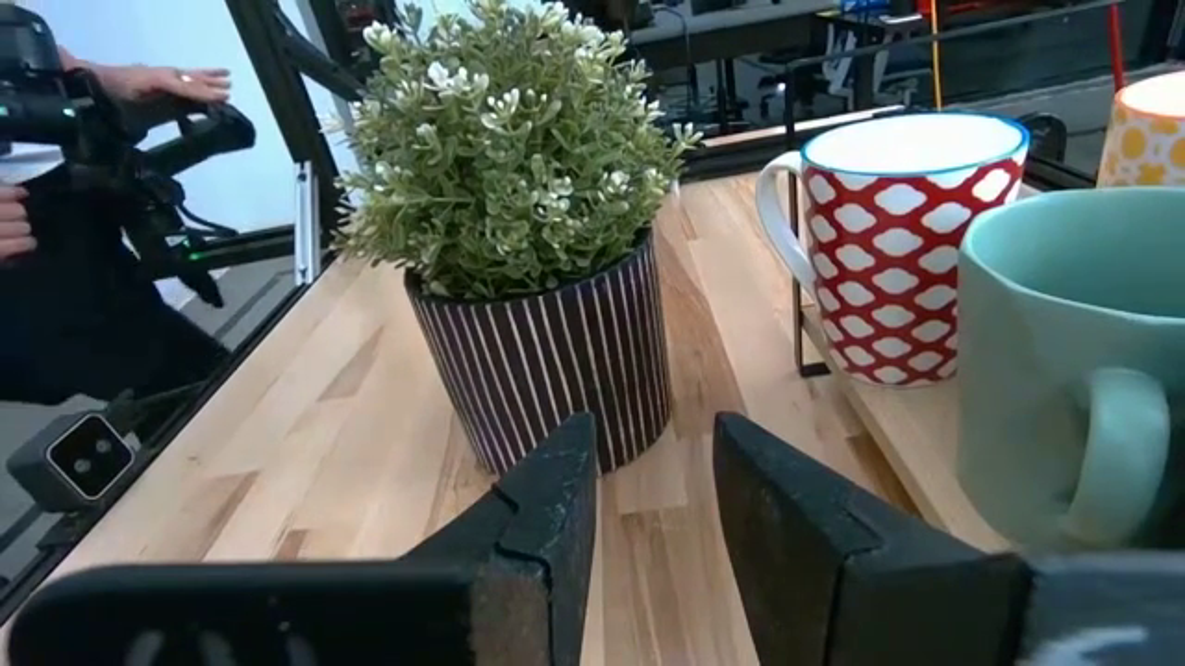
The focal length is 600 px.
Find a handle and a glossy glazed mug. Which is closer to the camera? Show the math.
Handle: pixel (1124, 459), depth ≈ 14.5 cm
Glossy glazed mug: pixel (902, 174), depth ≈ 22.1 cm
Comparison: 14.5 < 22.1
Closer to the camera: handle
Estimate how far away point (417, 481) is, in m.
0.351
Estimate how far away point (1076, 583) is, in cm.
3.6
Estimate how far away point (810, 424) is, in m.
0.336
